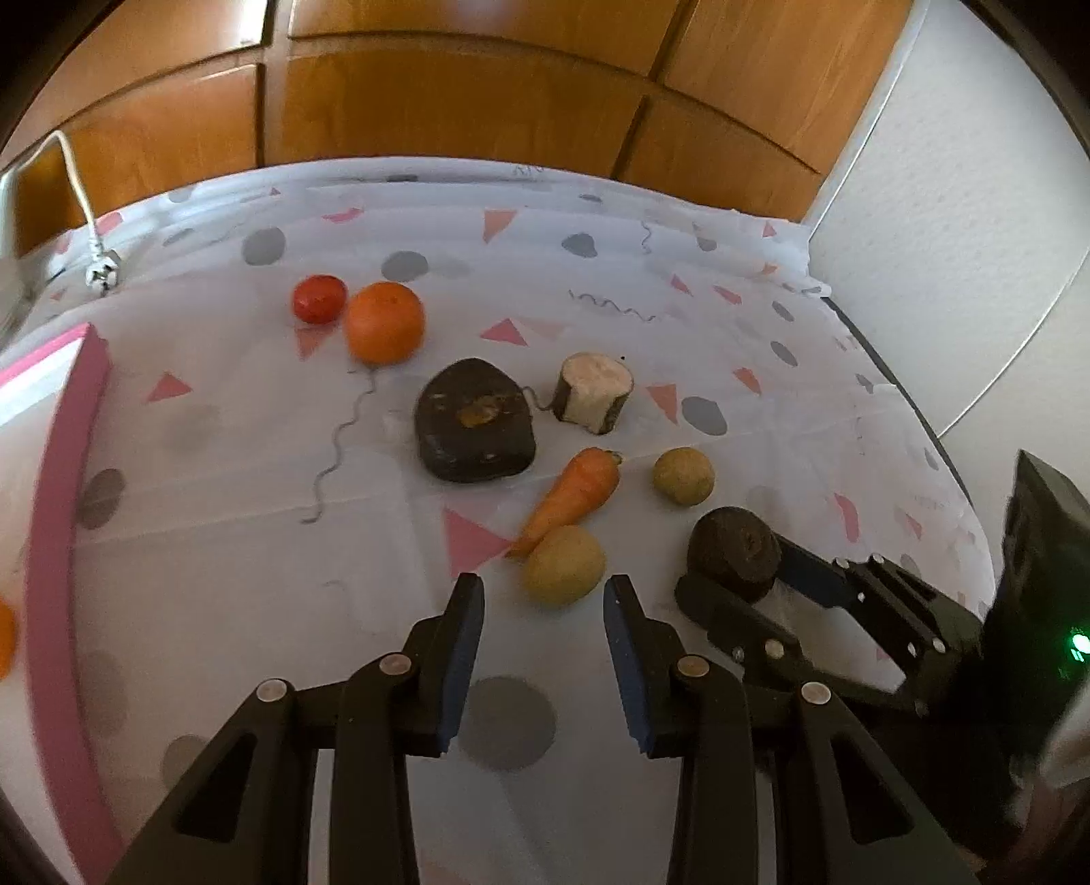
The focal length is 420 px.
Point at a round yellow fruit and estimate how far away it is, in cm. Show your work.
Position in the image: (565, 566)
Opposite edges: (536, 601), (591, 535)
Size in pixels = sqrt((591 - 536)^2 + (601 - 535)^2) = 86 px
Actual size ≈ 2.8 cm
Distance = focal length * actual size / size in pixels = 420 * 2.8 / 86 = 13.7 cm
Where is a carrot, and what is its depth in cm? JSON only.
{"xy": [588, 480], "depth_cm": 15.4}
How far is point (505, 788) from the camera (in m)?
0.097
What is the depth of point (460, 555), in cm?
13.9
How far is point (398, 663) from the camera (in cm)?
7.5
